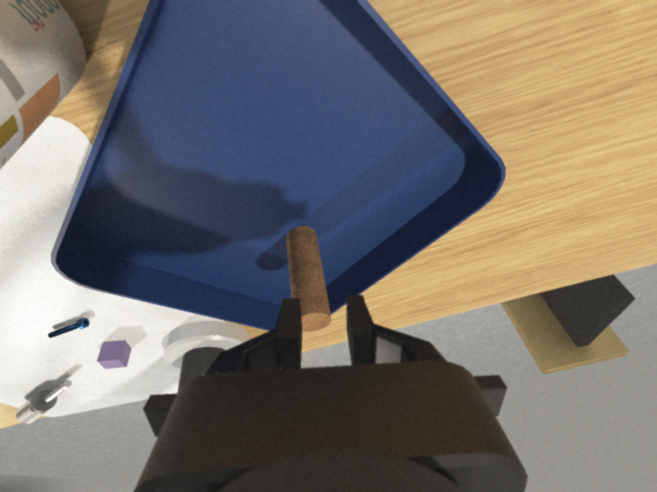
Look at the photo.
Depth to the bolt at (70, 327), please.
=> Approx. 297 mm.
how much further is the screwdriver at (40, 404) than the block at (114, 354) from the cam
=> Approx. 56 mm.
How far is the screwdriver at (40, 404) from the tray at (267, 158)?
=> Approx. 436 mm.
